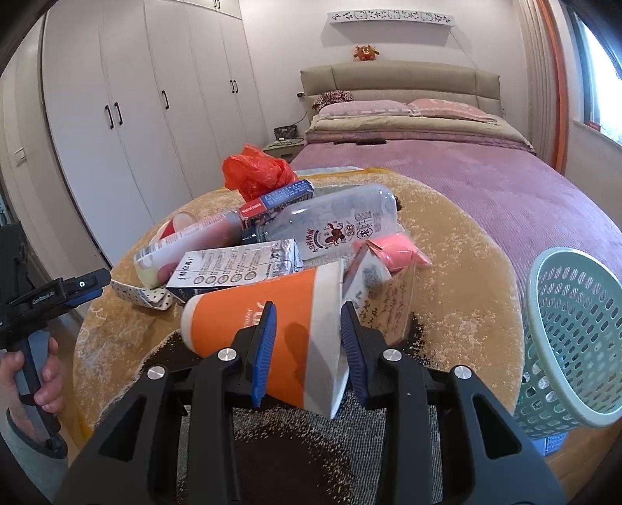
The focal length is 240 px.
Q: Which is further off, pixel (x=235, y=80) or pixel (x=369, y=152)?
A: Pixel (x=235, y=80)
Q: depth of pixel (x=254, y=420)
A: ~13.3 centimeters
Q: Under 9 centimeters from the camera, pixel (x=170, y=329)?
A: No
Q: Can you tell me whether pixel (x=422, y=120) or pixel (x=409, y=386) is closer to the camera?
A: Pixel (x=409, y=386)
